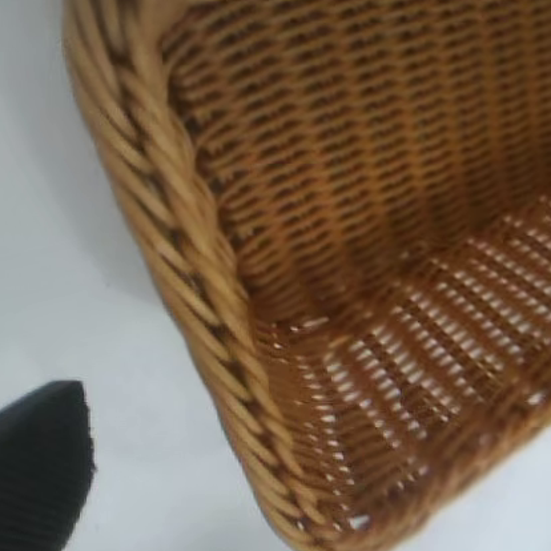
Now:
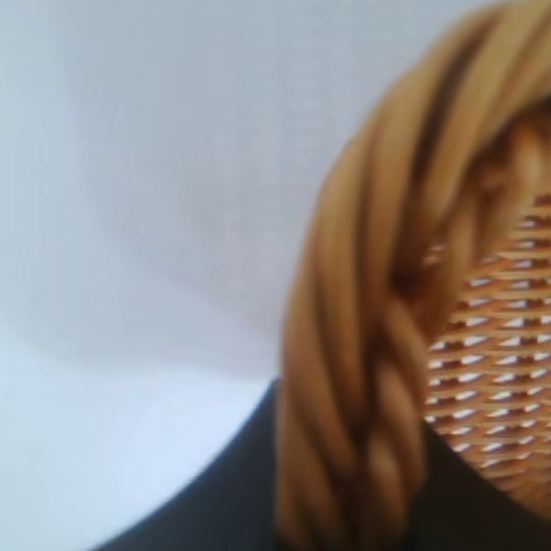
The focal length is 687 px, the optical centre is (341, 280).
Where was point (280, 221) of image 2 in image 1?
out of view
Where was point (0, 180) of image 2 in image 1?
out of view
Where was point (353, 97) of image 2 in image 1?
out of view
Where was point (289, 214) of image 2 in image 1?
out of view
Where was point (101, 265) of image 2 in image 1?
out of view
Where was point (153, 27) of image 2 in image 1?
out of view
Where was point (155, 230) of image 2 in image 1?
out of view
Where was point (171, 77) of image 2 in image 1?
out of view
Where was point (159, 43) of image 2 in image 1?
out of view
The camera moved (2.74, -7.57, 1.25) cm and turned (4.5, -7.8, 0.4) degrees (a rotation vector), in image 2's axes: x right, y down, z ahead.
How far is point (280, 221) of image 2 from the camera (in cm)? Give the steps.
In image 1: out of view, so can't triangulate
Depth by eye ≈ 22.3 cm
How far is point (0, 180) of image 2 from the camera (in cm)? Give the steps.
In image 1: out of view, so can't triangulate
Depth by eye ≈ 18.7 cm
